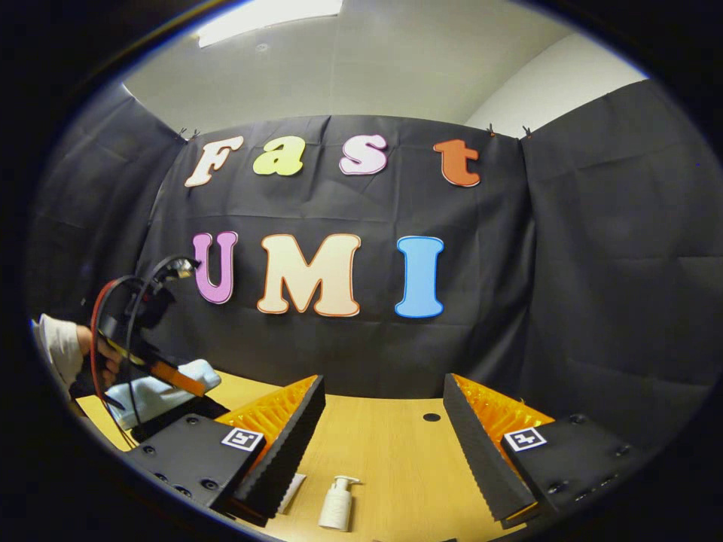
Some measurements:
Prompt: How far is the spot at pixel (403,353) located from the spot at pixel (269,390) (centimetres)? Leave out the unit.
Response: 54.6

Prompt: Range to the spot at pixel (433,132) (centimetres)? Leave out the unit.
Response: 100.2

Prompt: Quick sanity check: the spot at pixel (300,306) more than 54 centimeters out from the camera?
Response: yes

Prompt: How far would I have to move to get from the spot at pixel (451,341) to the spot at pixel (300,306) in a straight line (centimetres)? Leave out the unit.
Response: 57.6

Prompt: please estimate depth for the spot at pixel (451,341)
[centimetres] Leave out the unit.
Response: 80.6

